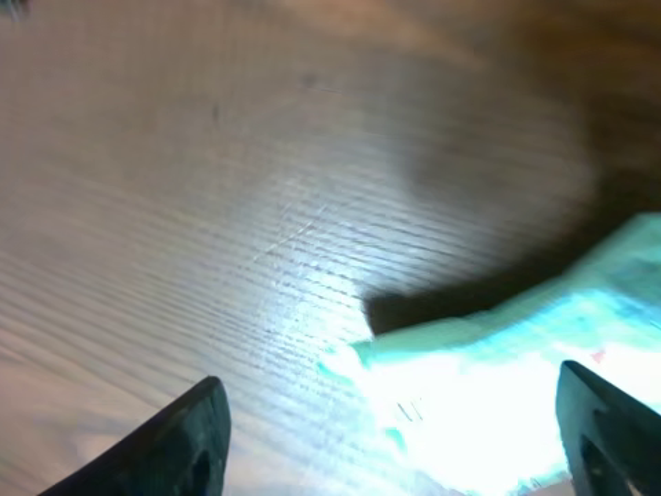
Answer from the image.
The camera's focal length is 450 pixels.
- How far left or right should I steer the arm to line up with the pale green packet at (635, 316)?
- 7.1cm to the right.
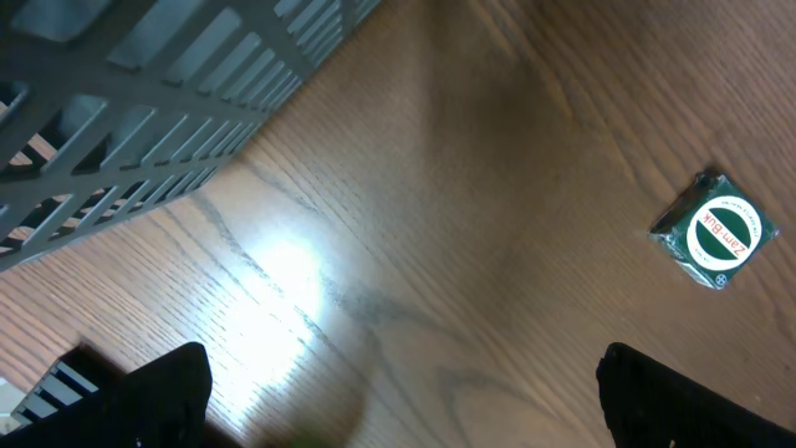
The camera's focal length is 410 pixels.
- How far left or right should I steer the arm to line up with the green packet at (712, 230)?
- 23.5cm to the right.
